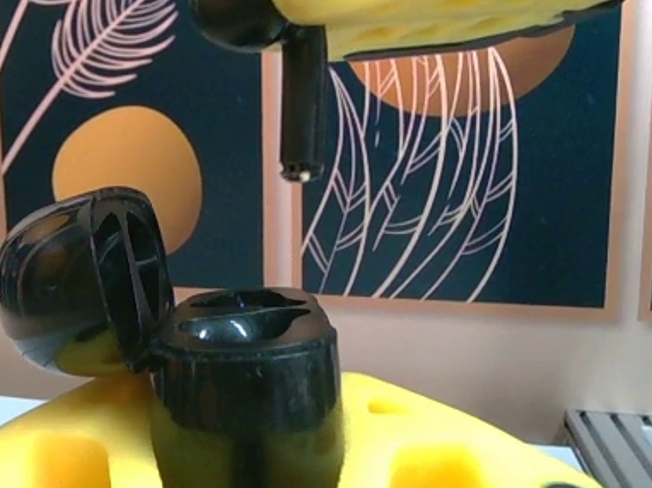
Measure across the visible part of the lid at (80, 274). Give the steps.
Real size ~ 2.6 cm
Edges: (67, 201), (99, 373)
Size in the image = sqrt((99 - 67)**2 + (373 - 201)**2) = 175 px
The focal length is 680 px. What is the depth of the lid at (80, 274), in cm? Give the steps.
Distance from the camera = focal length * real size / size in the image = 680 * 2.6 / 175 = 10.1 cm
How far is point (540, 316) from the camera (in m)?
0.691
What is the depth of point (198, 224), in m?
0.750
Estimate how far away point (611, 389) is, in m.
0.686
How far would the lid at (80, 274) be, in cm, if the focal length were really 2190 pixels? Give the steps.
Distance from the camera = focal length * real size / size in the image = 2190 * 2.6 / 175 = 32.5 cm
